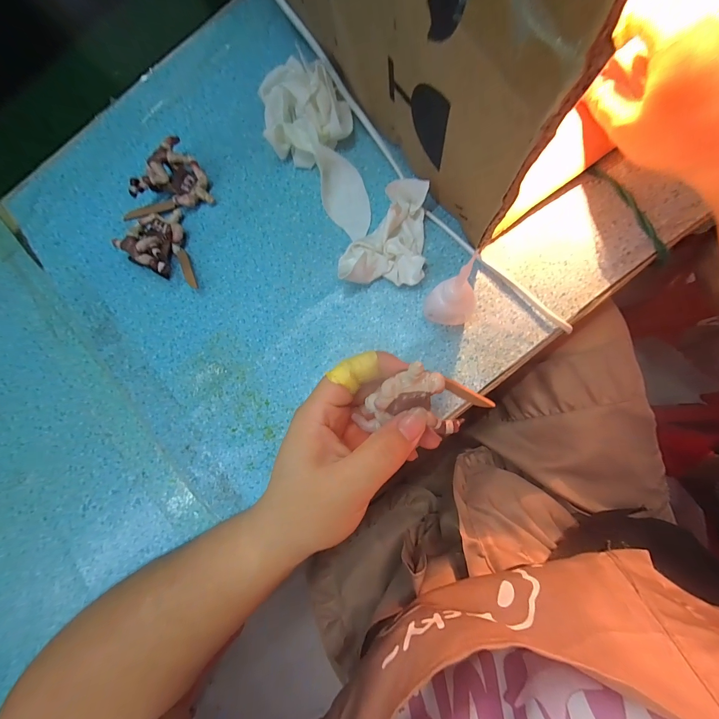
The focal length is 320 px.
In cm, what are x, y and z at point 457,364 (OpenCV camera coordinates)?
(7.6, 0.4, 25.4)

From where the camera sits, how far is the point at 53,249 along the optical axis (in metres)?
0.31

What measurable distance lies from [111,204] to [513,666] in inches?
19.30

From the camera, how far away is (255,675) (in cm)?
95.5

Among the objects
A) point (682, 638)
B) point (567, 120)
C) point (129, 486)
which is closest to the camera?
point (682, 638)

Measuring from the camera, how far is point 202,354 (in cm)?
28.0

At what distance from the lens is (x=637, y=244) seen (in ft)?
0.80

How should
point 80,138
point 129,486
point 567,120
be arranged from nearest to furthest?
point 567,120 → point 129,486 → point 80,138

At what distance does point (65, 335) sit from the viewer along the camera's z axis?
29.8 centimetres

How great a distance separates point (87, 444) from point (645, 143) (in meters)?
0.48

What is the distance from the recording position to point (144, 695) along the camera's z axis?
179 mm

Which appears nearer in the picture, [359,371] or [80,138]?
[359,371]

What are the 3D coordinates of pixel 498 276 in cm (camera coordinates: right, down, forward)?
(10.9, -6.5, 25.4)

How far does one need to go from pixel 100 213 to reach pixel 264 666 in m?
1.25

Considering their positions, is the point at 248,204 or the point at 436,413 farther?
the point at 248,204

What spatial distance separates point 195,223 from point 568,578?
0.41m

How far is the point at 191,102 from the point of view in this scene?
308 millimetres

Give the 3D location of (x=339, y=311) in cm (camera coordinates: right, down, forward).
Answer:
(-1.6, -4.0, 27.0)

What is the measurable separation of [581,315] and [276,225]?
0.26 metres

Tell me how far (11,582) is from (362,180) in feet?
1.56

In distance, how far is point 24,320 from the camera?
0.30m

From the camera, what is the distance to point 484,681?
0.648ft
